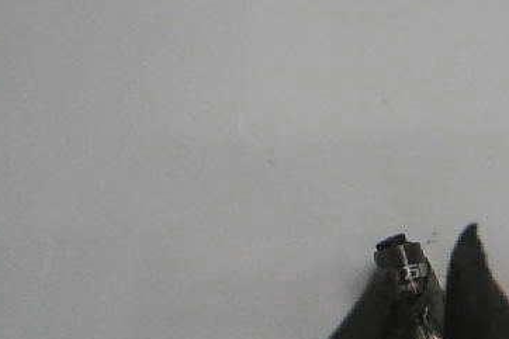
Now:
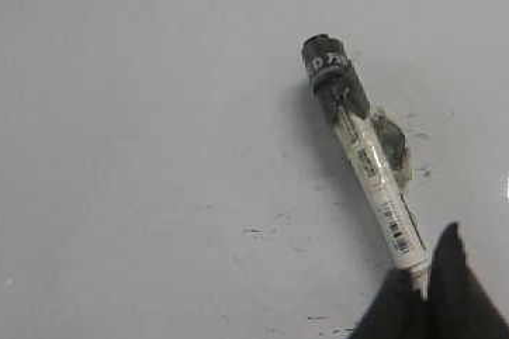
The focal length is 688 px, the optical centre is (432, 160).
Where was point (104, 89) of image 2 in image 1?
[156, 260]
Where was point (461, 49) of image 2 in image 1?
out of view
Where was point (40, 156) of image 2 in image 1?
[90, 332]
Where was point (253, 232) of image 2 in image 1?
out of view
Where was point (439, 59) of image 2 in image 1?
out of view
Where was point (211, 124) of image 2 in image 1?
[274, 305]
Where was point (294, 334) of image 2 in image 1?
out of view
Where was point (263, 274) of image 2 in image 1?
out of view
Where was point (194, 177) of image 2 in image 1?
out of view
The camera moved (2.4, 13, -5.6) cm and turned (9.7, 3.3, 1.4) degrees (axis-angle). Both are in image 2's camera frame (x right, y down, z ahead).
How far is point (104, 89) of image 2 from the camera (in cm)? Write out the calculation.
Match in image 1: (156, 260)
Lens distortion: small
Corrected for the turn = (156, 260) rotated by (-9.7, -3.3, -1.4) degrees = (100, 395)
Disparity in y = 395 − 89 = 306 px
Pixels from centre = 395 − 160 = 235 px
Depth = (focal length × move down − pixels from centre × move ahead) ÷ disparity = (688 × 13 − 235 × (-5.6)) ÷ 306 = (8944 − (-1316)) ÷ 306 = 10260 ÷ 306 = 33.5 cm
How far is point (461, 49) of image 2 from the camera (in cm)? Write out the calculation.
Match in image 1: out of view, so can't triangulate
Estimated depth ≈ 33.4 cm
